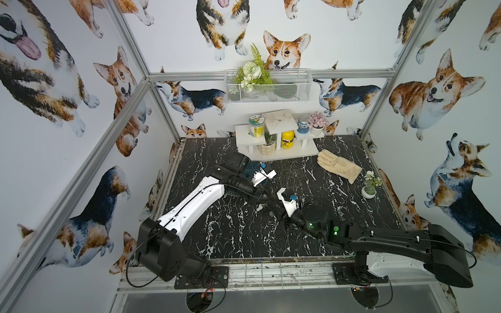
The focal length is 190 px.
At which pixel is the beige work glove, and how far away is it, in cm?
(344, 168), 108.4 cm
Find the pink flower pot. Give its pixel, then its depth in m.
(316, 122), 0.946 m
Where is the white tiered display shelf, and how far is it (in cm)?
(280, 139), 109.8 cm
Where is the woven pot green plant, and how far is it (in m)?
(269, 148), 1.081 m
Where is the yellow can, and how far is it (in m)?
(288, 137), 1.095 m
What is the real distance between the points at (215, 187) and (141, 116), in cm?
62.0
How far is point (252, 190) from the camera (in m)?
0.67
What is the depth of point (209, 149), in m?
1.19
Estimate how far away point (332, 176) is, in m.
1.05
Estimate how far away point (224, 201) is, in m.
0.96
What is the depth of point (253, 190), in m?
0.67
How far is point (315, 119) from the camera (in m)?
0.96
